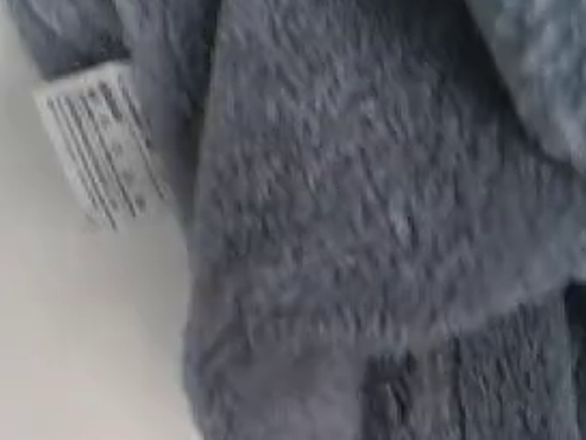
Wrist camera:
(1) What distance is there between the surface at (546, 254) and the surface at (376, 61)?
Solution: Roughly 0.034 m.
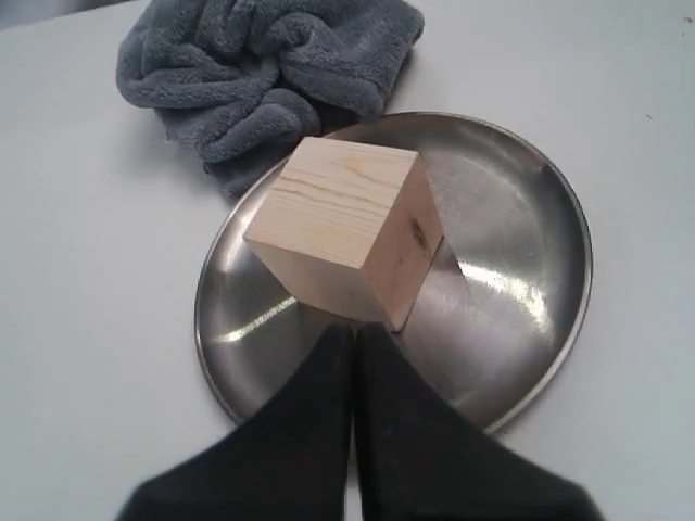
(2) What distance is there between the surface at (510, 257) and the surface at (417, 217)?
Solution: Roughly 0.067 m.
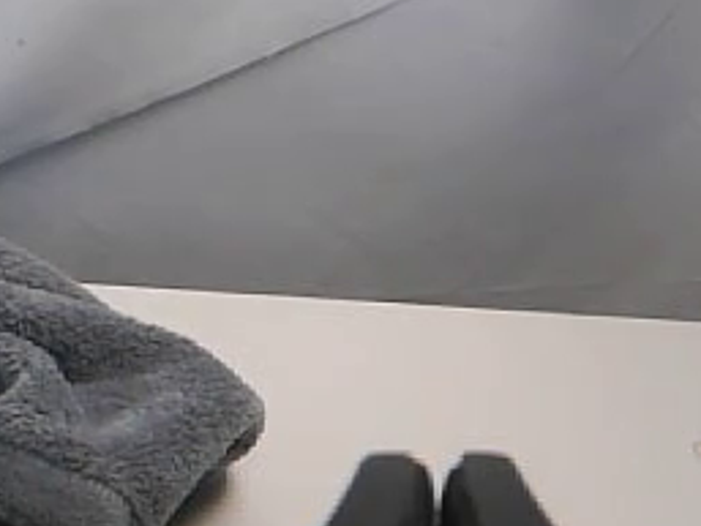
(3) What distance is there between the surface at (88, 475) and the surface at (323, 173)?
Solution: Roughly 0.469 m.
